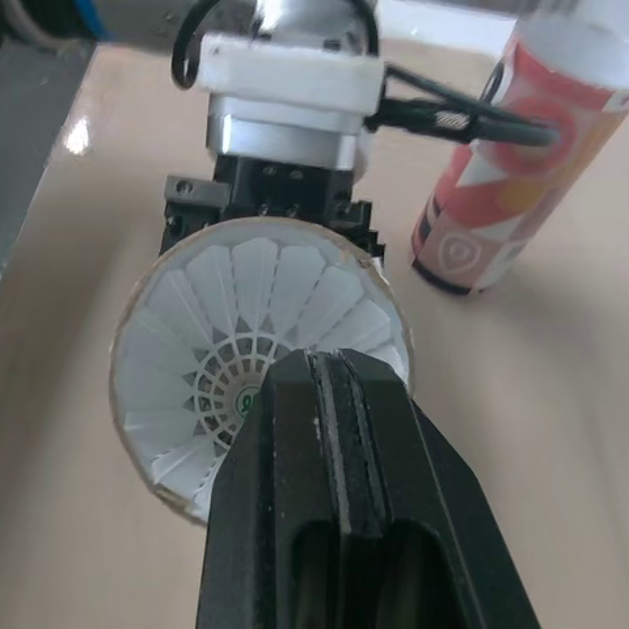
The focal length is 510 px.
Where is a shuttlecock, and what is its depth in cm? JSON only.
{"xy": [240, 307], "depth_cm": 13.3}
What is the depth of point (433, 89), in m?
0.188
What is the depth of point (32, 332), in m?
0.258
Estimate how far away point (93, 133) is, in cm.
35.4
